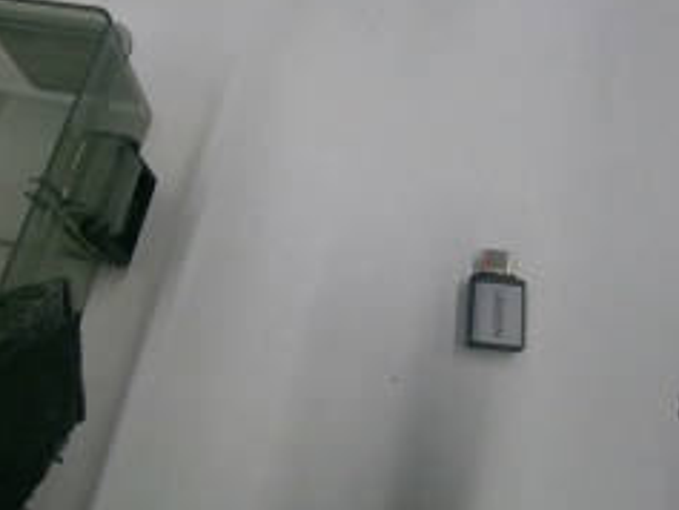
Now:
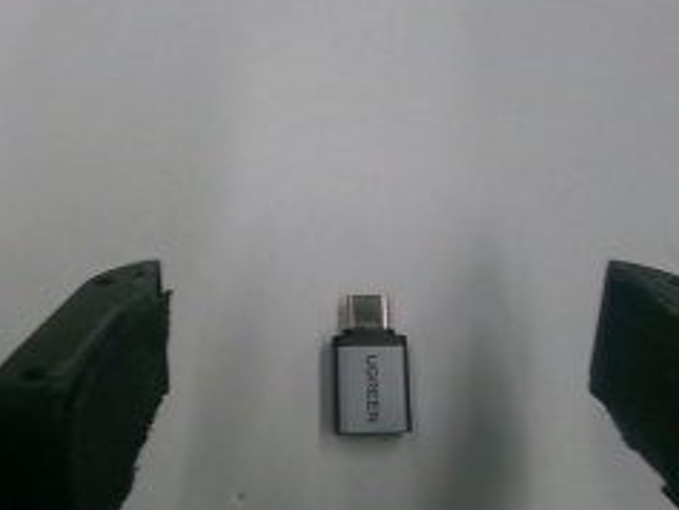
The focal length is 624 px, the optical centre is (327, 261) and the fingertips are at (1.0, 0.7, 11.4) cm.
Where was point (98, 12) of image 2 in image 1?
[312, 36]
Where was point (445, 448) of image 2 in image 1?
[547, 365]
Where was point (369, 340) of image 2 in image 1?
[498, 280]
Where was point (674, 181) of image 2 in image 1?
out of view
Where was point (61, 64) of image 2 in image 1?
[284, 70]
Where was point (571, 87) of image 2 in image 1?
[666, 120]
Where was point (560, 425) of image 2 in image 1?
[635, 361]
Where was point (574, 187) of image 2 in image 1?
[661, 193]
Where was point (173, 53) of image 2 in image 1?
[364, 69]
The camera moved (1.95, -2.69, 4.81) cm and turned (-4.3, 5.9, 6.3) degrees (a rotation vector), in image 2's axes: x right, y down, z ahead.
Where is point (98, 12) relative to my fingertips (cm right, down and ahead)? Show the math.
In image 1: (312, 36)
Lens distortion: small
Without the rotation = (312, 36) rotated by (4.3, -5.9, -6.3) degrees = (218, -14)
Disparity in x = 218 − 98 = 120 px
Pixels from centre = 218 − 327 = -109 px
Depth = (focal length × move right − pixels from centre × move ahead) / disparity = (624 × 1.95 − (-109) × 4.81) / 120 = (1216.8 − (-524.29)) / 120 = 1741.09 / 120 = 14.5 cm
Right of the camera = (x − centre x) × depth / focal length = (98 − 327) × 14.5 / 624 = -5.3 cm
Down from the camera = (y − centre y) × depth / focal length = (12 − 261) × 14.5 / 624 = -5.8 cm
Offset = (right, down, depth) − fingertips = (-5.3, -5.8, 14.5) − (1.0, 0.7, 11.4) = (-6.3, -6.5, 3.1) cm
Between the fingers? no
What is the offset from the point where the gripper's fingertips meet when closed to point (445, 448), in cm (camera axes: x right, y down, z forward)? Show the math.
In image 1: (547, 365)
Lens distortion: small
Without the rotation = (547, 365) rotated by (4.3, -5.9, -6.3) degrees = (483, 295)
Disparity in y = 295 − 448 = -153 px
Pixels from centre = 295 − 261 = 34 px
Depth = (focal length × move down − pixels from centre × move ahead) / disparity = (624 × (-2.69) − 34 × 4.81) / (-153) = (-1678.56 − 163.54) / (-153) = -1842.1 / (-153) = 12.0 cm
Right of the camera = (x − centre x) × depth / focal length = (445 − 327) × 12.0 / 624 = 2.3 cm
Down from the camera = (y − centre y) × depth / focal length = (448 − 261) × 12.0 / 624 = 3.6 cm
Offset = (right, down, depth) − fingertips = (2.3, 3.6, 12.0) − (1.0, 0.7, 11.4) = (1.3, 2.9, 0.6) cm
Between the fingers? no
